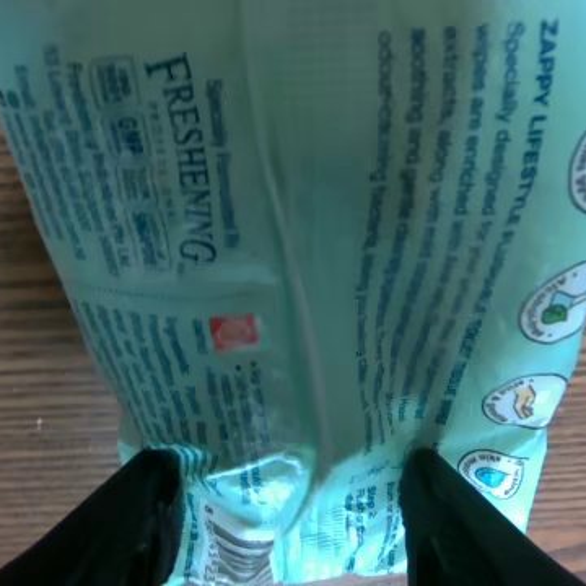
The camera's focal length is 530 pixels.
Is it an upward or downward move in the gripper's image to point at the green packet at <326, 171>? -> Up
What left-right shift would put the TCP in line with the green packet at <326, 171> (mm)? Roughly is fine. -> 7 millimeters right
